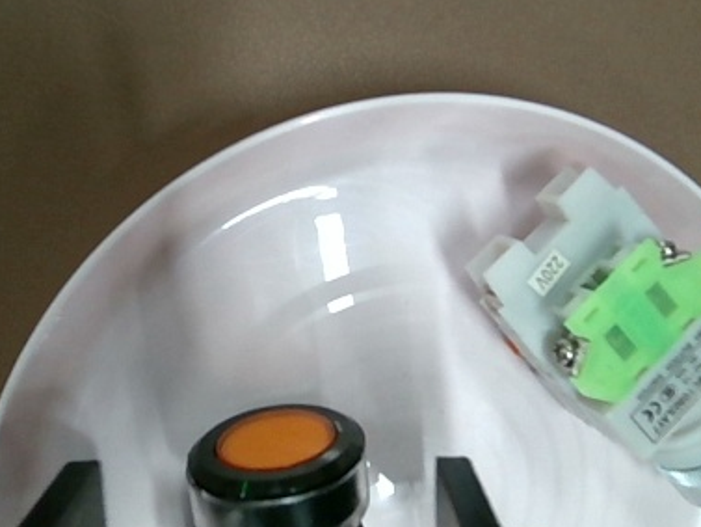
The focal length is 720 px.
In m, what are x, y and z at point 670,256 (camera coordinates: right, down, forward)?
(0.062, -0.002, 0.144)

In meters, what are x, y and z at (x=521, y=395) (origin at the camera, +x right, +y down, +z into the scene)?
(0.039, 0.030, 0.170)

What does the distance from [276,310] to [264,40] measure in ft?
0.183

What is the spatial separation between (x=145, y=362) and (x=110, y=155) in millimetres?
42

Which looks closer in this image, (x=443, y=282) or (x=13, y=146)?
(x=13, y=146)

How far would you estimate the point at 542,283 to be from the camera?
0.145 m

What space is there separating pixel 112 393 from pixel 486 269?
0.079 meters

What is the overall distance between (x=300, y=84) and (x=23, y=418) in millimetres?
84

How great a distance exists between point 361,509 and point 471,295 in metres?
0.053

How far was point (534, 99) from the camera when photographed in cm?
16.1

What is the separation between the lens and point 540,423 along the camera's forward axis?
0.172 metres

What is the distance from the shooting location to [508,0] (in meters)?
0.156

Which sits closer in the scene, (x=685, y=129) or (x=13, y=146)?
(x=13, y=146)

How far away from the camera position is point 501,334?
0.166 metres

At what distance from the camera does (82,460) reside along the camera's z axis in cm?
14.5

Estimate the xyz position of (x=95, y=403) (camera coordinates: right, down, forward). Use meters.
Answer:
(-0.051, 0.028, 0.143)

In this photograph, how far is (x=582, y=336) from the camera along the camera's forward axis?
140 millimetres

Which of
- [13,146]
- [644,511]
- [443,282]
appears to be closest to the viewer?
[13,146]

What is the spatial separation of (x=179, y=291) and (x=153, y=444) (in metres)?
0.033

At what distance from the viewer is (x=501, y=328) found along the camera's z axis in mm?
156

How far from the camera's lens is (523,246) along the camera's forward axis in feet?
0.471

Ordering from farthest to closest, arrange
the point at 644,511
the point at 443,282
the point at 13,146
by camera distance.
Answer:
1. the point at 644,511
2. the point at 443,282
3. the point at 13,146

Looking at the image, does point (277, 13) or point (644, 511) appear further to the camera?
point (644, 511)
